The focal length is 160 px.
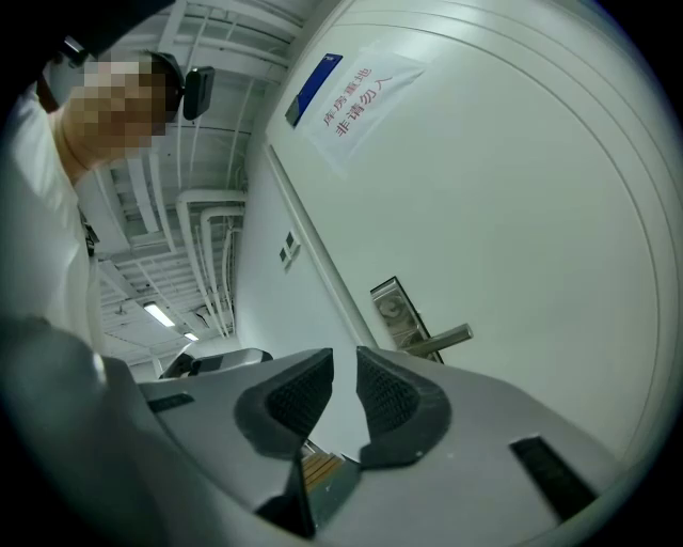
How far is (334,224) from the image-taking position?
416mm

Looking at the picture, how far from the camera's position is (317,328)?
0.67 metres

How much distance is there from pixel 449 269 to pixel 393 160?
0.22m

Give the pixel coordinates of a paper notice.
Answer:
(356, 100)

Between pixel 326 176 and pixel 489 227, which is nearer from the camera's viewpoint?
pixel 489 227

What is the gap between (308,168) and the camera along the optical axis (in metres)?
0.44

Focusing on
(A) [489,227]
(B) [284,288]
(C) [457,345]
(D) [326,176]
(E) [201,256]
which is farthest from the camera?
(E) [201,256]

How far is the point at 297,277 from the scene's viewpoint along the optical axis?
71.5cm

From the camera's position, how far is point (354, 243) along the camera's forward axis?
37.5 centimetres

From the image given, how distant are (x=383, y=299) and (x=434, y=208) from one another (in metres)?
0.21

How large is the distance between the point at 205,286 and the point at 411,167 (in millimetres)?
2894

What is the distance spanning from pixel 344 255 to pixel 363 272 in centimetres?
7.1

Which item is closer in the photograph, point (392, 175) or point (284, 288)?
point (392, 175)

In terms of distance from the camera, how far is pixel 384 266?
0.33 metres

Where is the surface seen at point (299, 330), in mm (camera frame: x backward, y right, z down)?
(-804, -231, 318)

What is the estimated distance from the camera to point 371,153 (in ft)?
0.94

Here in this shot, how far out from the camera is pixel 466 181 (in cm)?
19.1

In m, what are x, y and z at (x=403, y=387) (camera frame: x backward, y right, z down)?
(-0.061, 0.027, 0.053)
